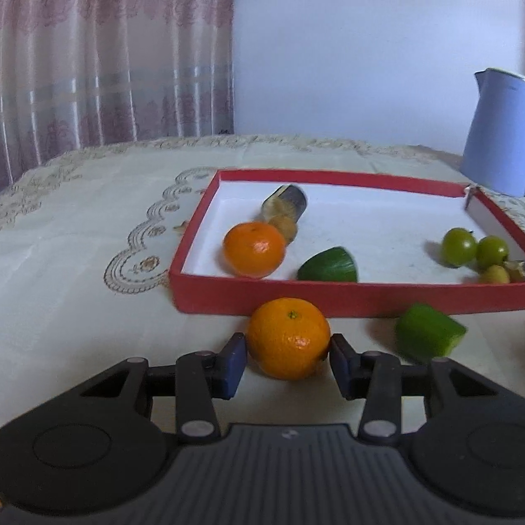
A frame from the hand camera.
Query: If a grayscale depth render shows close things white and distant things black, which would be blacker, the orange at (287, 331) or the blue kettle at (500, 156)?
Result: the blue kettle
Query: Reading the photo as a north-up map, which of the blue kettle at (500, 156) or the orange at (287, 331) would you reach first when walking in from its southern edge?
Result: the orange
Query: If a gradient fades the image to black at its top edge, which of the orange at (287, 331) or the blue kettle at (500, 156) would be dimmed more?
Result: the blue kettle
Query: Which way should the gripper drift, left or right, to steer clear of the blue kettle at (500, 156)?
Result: left
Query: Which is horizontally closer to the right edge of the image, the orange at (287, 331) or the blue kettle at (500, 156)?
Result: the blue kettle
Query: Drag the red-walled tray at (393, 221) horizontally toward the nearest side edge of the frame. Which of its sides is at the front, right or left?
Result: right
